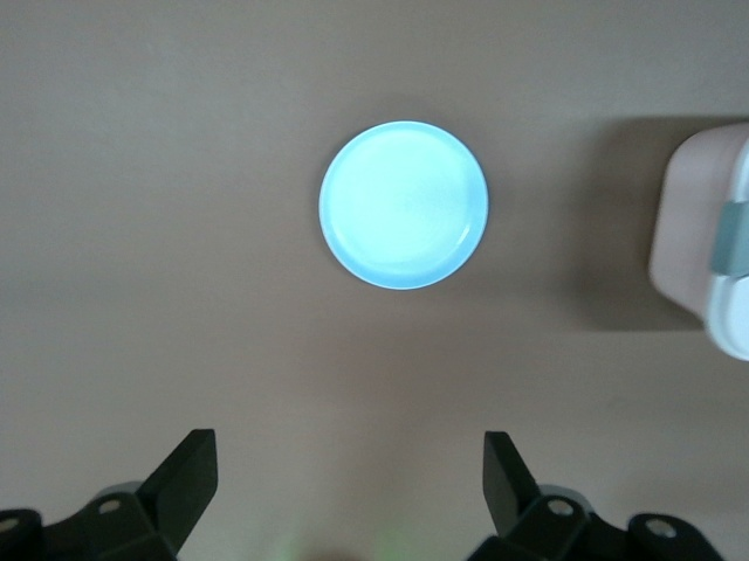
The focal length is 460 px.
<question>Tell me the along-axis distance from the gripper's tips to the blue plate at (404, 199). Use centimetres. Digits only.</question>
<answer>36.2</answer>
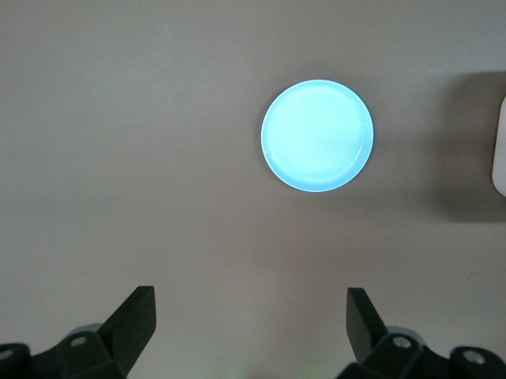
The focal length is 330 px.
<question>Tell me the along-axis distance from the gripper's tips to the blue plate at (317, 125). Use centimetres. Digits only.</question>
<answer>39.7</answer>
